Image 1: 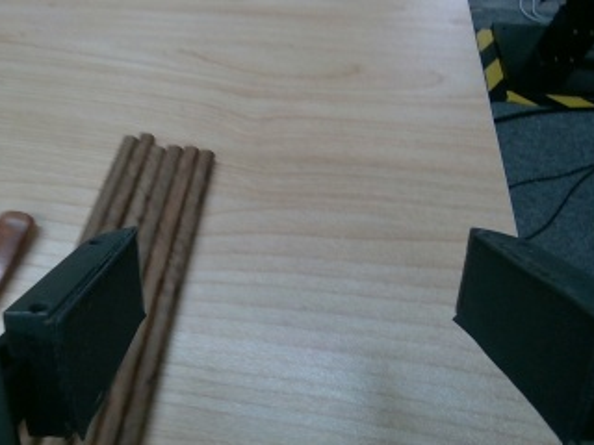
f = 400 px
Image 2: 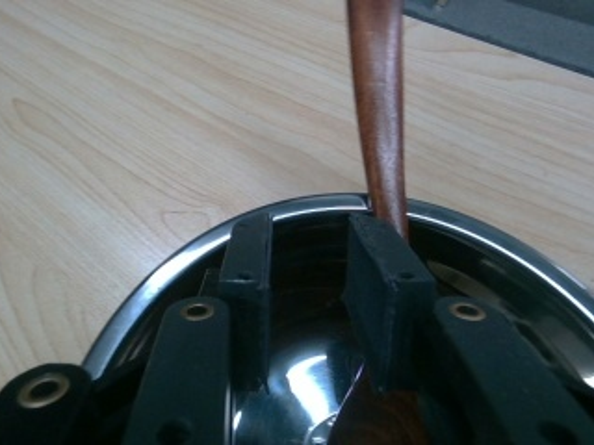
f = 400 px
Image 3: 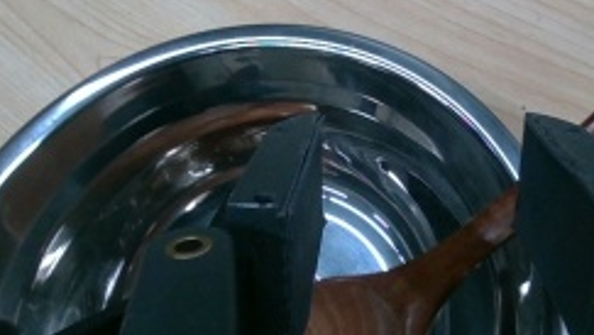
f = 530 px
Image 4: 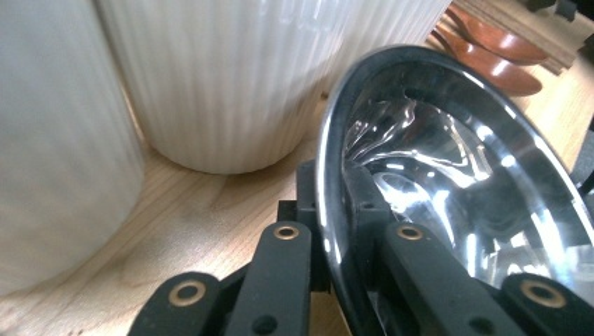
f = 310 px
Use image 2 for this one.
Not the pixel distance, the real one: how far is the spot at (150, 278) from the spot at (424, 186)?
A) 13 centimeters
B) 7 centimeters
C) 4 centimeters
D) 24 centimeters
A
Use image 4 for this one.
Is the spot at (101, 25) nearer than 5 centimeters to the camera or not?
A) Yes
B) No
B
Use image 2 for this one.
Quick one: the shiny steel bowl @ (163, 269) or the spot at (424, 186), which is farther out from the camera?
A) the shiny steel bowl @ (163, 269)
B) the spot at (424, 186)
B
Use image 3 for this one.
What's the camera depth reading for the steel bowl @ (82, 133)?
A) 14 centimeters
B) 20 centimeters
A
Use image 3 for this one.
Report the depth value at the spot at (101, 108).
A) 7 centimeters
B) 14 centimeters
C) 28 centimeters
B
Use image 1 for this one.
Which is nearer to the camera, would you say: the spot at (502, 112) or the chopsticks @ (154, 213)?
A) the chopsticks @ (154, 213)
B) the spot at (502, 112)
A
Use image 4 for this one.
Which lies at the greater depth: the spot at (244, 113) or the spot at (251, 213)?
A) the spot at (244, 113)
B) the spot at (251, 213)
B
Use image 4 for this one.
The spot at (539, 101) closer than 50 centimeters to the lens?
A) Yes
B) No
A
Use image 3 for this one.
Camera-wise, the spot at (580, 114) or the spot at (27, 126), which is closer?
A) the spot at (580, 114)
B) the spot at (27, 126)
B
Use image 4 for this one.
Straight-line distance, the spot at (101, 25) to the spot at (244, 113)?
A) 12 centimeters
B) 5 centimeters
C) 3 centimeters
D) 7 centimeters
B
